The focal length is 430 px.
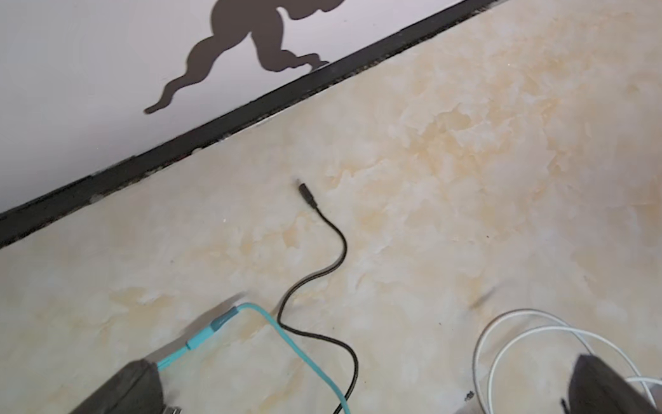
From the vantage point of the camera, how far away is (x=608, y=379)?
8.6 cm

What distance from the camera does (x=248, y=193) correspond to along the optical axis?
403 millimetres

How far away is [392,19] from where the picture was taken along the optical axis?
490 millimetres

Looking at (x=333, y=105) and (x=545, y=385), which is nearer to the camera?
(x=545, y=385)

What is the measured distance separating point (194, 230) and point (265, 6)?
0.673 feet

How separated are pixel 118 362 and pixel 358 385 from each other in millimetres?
181

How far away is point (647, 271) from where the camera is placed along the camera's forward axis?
36.6 cm

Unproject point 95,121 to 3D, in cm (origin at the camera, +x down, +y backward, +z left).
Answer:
(-7.5, -39.4, 21.1)

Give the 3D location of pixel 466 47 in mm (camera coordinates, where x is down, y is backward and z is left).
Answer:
(-174, -467, -158)

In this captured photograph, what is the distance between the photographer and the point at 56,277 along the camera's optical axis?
0.378 meters

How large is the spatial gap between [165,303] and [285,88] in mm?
234

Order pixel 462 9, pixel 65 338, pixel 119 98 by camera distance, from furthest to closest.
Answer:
pixel 462 9
pixel 119 98
pixel 65 338

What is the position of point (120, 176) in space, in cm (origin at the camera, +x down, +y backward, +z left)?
(-3.1, -42.6, 20.1)

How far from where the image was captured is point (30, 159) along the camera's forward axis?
39.1 centimetres

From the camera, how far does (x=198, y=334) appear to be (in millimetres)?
343

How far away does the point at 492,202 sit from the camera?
395mm

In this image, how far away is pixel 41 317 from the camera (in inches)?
14.40

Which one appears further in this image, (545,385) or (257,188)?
(257,188)

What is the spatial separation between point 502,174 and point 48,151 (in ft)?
1.371

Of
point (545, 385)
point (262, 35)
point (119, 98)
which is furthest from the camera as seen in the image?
point (262, 35)

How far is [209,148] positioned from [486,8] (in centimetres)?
37.7

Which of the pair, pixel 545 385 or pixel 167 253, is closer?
pixel 545 385

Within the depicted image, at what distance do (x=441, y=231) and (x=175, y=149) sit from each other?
0.894 ft
